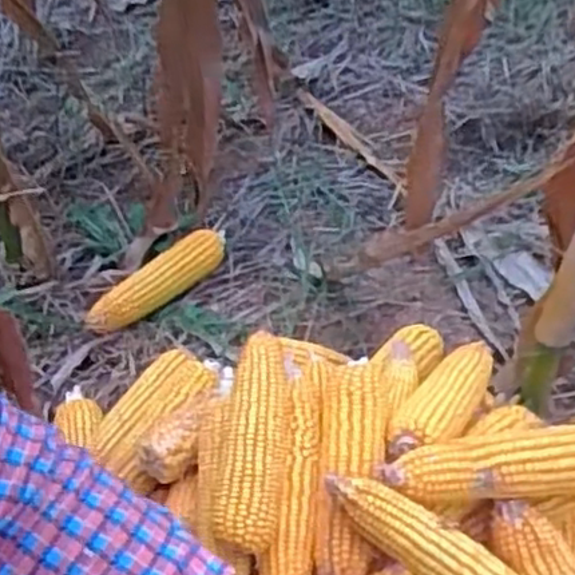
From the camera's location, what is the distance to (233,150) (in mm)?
1354

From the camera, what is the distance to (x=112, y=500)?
0.353m

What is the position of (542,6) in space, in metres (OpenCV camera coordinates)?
(0.443, -0.489, 1.569)

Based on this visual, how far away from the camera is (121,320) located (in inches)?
41.86

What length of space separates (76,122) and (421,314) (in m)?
0.609

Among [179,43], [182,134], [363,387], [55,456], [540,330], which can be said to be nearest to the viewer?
[55,456]

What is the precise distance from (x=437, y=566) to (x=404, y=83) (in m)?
0.965

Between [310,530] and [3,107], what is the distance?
103.0 cm

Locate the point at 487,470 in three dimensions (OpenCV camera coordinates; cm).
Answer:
(16.7, 15.3, 71.1)

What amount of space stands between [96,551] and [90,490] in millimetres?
28

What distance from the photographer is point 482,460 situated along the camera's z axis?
712mm

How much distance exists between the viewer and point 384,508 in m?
0.679

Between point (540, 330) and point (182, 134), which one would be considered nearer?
point (540, 330)

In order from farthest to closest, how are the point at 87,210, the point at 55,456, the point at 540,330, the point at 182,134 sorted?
the point at 87,210 → the point at 182,134 → the point at 540,330 → the point at 55,456

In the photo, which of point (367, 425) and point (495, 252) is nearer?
point (367, 425)

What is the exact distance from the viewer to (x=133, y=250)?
116.7 cm

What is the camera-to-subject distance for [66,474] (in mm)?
350

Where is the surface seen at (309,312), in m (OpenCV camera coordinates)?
(0.028, 0.032, 1.093)

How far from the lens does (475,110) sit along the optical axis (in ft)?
4.632

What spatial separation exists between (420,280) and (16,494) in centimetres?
87.9

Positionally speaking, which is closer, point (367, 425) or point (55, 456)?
point (55, 456)

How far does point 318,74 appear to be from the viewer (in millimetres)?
1483

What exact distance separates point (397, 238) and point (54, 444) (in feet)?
2.078
